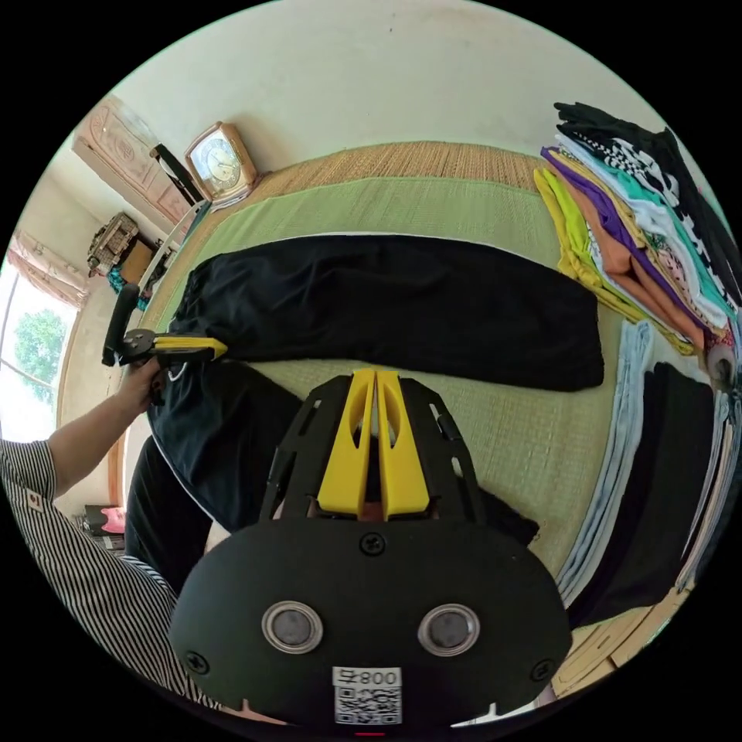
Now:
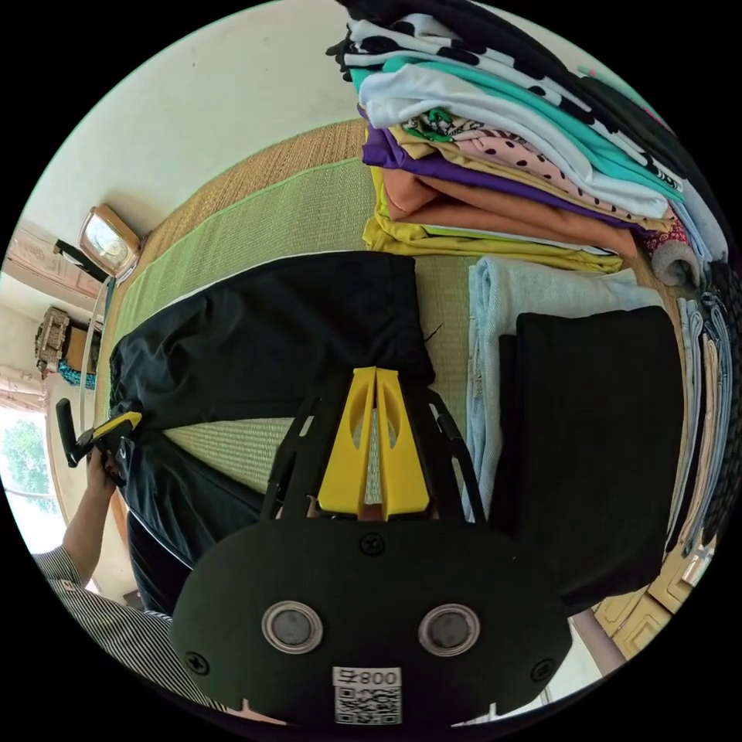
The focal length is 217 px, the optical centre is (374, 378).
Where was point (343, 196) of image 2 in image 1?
[530, 221]
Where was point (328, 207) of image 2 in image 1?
[518, 223]
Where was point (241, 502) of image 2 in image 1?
hidden
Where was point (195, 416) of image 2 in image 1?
[340, 355]
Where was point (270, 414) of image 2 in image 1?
[463, 379]
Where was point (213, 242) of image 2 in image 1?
[381, 199]
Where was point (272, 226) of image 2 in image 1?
[463, 214]
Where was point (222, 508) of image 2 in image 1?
hidden
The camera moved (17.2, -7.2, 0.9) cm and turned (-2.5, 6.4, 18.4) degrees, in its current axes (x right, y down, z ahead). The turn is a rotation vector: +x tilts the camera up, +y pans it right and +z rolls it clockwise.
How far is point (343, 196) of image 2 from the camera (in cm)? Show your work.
In image 1: (530, 221)
Lens distortion: too large to triangulate
Estimated depth: about 23.9 cm
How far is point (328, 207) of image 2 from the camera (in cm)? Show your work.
In image 1: (518, 223)
Lens distortion: too large to triangulate
Estimated depth: about 24.0 cm
